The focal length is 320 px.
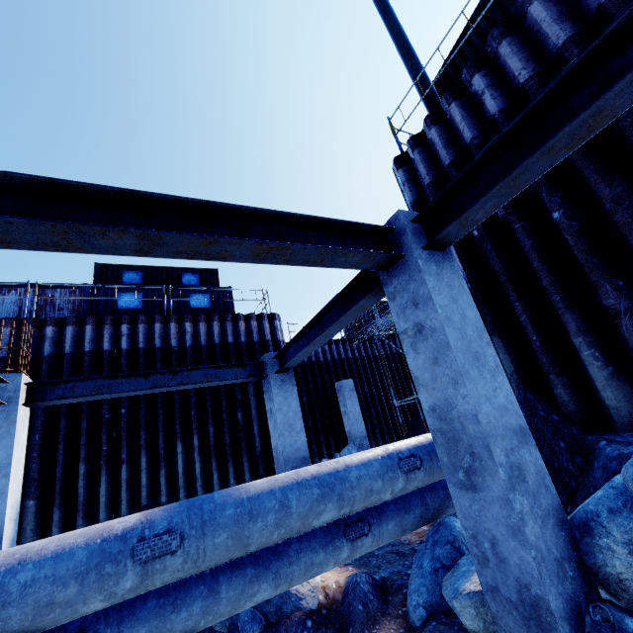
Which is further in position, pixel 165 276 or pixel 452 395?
pixel 165 276

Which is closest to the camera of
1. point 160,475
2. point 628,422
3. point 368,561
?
point 628,422

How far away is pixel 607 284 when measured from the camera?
12.6 feet

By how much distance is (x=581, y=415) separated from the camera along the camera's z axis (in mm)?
4137

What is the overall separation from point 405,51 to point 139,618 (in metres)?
11.1

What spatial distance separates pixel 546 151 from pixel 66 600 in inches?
207

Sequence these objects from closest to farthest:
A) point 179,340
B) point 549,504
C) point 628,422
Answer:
point 549,504 < point 628,422 < point 179,340

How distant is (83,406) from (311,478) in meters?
8.81

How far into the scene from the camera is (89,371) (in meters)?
9.87

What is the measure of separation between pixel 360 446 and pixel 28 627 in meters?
11.6

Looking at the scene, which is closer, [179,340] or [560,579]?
[560,579]

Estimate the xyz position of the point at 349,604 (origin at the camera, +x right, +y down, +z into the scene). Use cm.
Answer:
(49, 425, 467)

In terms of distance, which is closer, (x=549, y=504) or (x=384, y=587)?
(x=549, y=504)

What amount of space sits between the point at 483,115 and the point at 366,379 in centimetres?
1557

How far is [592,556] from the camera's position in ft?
8.18

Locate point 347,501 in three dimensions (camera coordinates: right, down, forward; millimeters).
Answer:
(389, 2316, 3953)

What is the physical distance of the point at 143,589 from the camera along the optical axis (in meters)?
2.94

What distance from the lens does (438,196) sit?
3.19 meters

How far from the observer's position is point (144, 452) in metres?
9.58

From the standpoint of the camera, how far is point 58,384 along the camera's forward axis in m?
5.84

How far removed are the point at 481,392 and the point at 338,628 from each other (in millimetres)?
4288

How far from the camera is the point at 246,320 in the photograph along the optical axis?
13.0 m

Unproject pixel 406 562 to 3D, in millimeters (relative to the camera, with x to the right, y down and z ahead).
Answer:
(1579, 4289, 5523)
